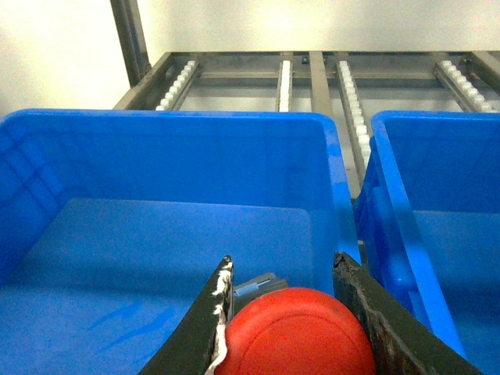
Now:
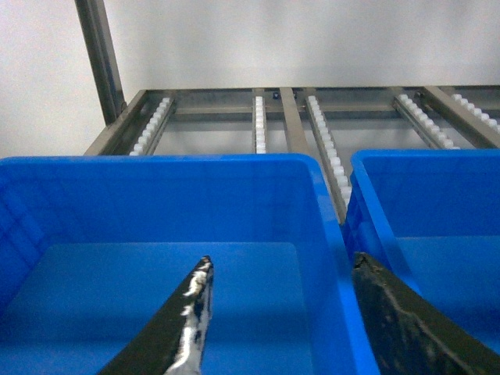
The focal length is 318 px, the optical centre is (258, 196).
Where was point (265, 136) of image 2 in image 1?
[289, 102]
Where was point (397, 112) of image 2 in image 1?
[437, 80]
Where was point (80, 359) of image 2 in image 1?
[90, 306]
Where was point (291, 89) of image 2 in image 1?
[322, 53]
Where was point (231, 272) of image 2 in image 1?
[240, 235]
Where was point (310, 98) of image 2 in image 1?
[341, 63]
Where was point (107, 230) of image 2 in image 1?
[121, 187]
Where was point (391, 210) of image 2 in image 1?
[415, 180]
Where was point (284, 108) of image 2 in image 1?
[312, 74]
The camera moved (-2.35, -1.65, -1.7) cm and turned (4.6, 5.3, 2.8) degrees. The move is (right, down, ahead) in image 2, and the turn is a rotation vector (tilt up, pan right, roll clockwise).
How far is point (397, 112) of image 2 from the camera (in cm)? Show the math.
Match in image 1: (437, 80)
Lens distortion: small
With the camera's turn undone = (437, 80) rotated by (-4.6, -5.3, -2.8) degrees = (391, 105)
Parallax in y = 105 − 112 = -7 px, too small to triangulate
Depth ≈ 100.9 cm
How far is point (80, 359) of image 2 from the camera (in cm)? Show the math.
Match in image 1: (90, 306)
Lens distortion: small
With the camera's turn undone = (90, 306) rotated by (-4.6, -5.3, -2.8) degrees = (51, 352)
Parallax in x = 51 − 80 = -29 px
Pixels from centre = 51 − 258 = -207 px
Depth = (focal length × move right − pixels from centre × move ahead) ÷ parallax = (318 × (-2.35) − (-207) × (-1.7)) ÷ (-29) = (-747.3 − 351.9) ÷ (-29) = -1099.2 ÷ (-29) = 37.9 cm
